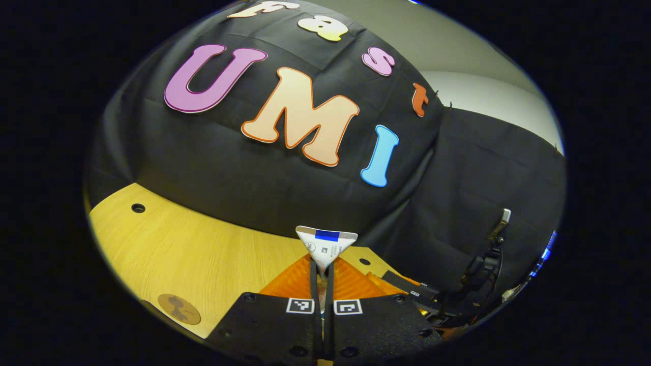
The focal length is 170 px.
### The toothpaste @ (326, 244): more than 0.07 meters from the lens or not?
yes

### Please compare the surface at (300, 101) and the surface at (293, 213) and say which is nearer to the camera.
the surface at (300, 101)

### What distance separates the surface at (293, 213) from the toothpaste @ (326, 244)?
~0.436 meters

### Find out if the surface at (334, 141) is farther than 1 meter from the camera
no

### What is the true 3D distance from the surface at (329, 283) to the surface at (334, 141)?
~0.501 meters

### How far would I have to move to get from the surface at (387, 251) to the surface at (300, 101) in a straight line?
~0.865 meters

